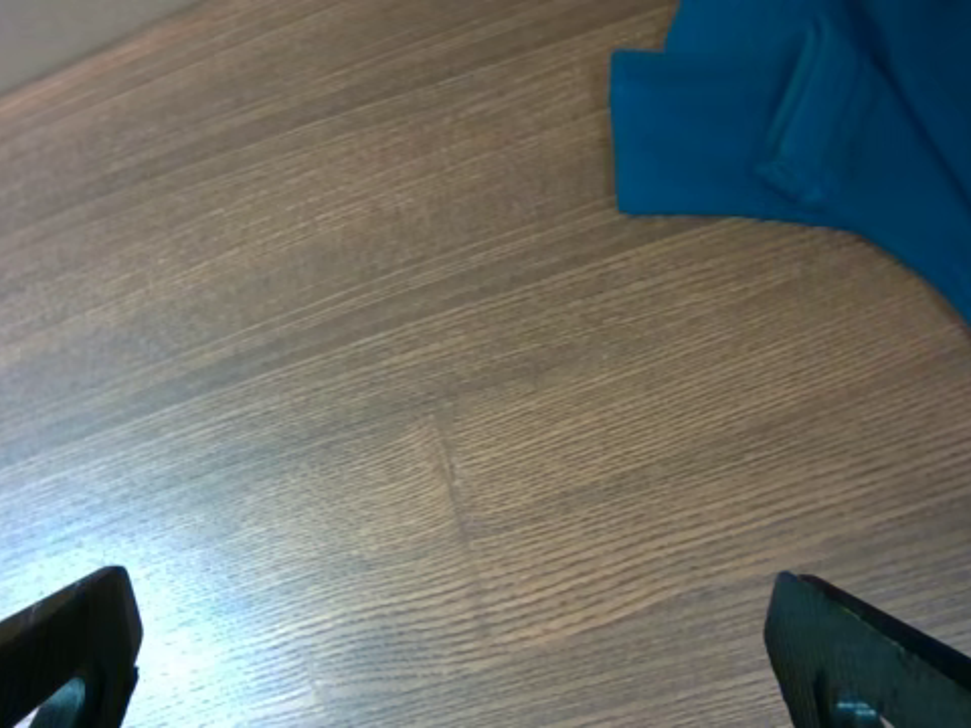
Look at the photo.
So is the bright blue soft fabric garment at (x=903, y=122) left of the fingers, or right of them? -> Right.
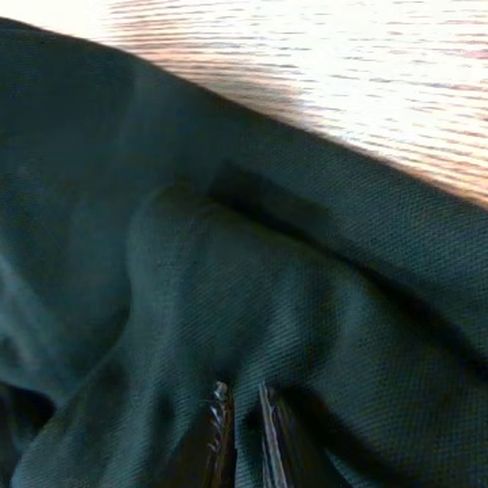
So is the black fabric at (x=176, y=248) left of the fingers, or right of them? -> Left.
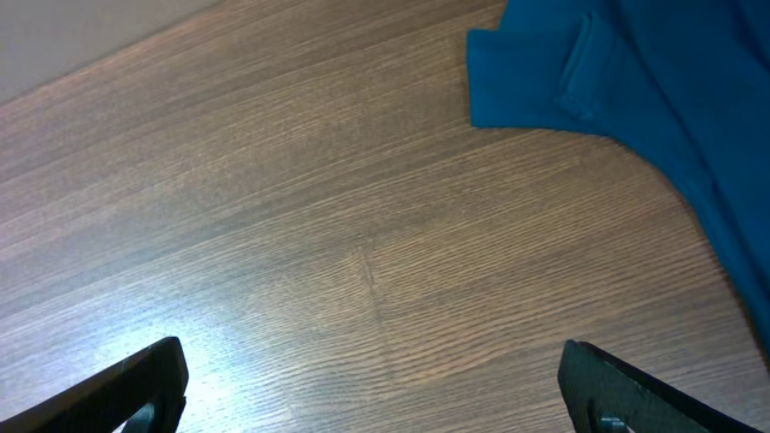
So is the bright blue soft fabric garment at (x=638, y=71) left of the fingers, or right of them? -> Right.
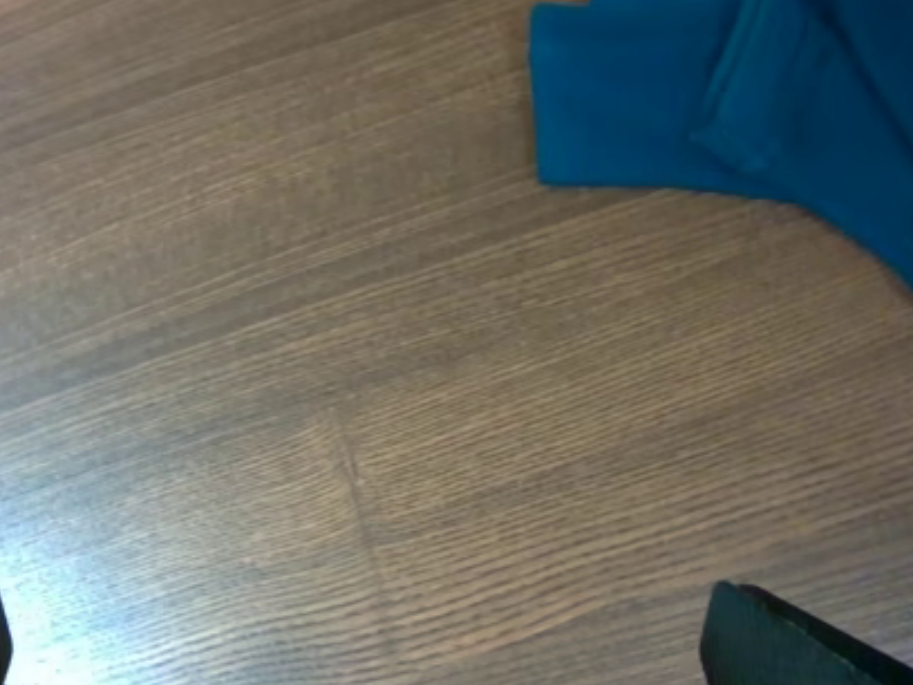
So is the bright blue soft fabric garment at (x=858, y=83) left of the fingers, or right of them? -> Right.
